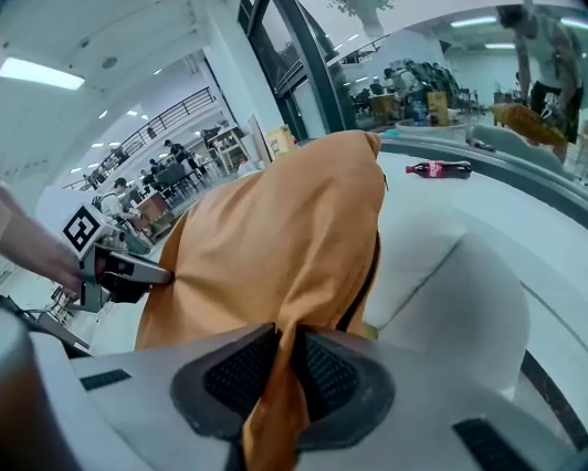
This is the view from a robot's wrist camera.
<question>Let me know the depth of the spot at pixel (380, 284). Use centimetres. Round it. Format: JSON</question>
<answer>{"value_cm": 29}</answer>
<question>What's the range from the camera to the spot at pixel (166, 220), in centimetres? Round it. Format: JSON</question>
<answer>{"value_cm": 255}</answer>
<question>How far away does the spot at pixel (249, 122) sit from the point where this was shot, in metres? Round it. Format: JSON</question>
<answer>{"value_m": 2.34}</answer>
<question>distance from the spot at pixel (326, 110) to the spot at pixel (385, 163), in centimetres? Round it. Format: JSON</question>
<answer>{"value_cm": 68}</answer>
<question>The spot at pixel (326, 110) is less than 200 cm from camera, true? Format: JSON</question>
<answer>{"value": true}</answer>
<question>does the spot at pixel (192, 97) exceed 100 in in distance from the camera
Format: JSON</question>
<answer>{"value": true}</answer>
